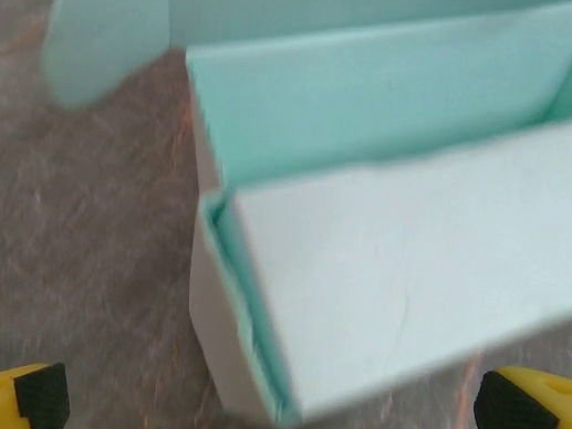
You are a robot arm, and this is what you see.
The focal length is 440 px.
jaw tip to the paper box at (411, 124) distance (mm):
96
